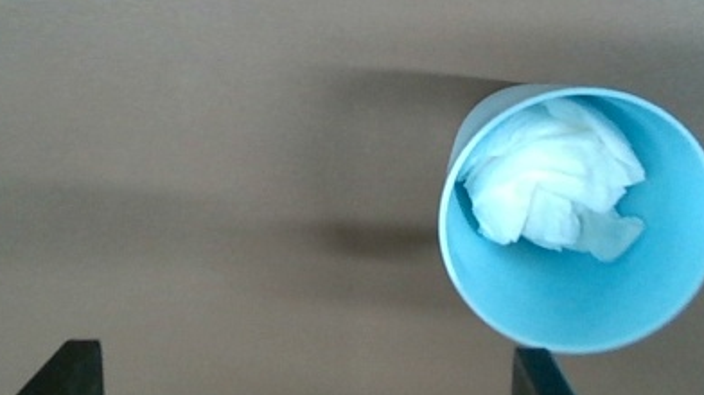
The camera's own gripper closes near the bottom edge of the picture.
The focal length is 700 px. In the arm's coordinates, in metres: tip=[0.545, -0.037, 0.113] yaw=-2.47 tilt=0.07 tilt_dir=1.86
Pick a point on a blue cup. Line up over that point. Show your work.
Blue cup: pixel (555, 300)
Where the gripper would land: (334, 229)
Offset right in the image ≈ 0.073 m
Offset up in the image ≈ -0.006 m
Image right, in the arm's axes = (cos(yaw), sin(yaw)) = (cos(-2.47), sin(-2.47)) = (-0.783, -0.622)
Image up, in the arm's axes = (-sin(yaw), cos(yaw)) = (0.622, -0.783)
Move = offset right × image right + offset up × image up = 0.073 × (-0.783, -0.622) + (-0.006) × (0.622, -0.783) = (-0.061, -0.041) m
New position = tip + move = (0.545, -0.037) + (-0.061, -0.041) = (0.484, -0.078) m
Distance to move = √((-0.061)² + (-0.041)²) = 0.073 m
Lined up before moving (within 0.02 m)? 0.073 ≥ 0.02, so no
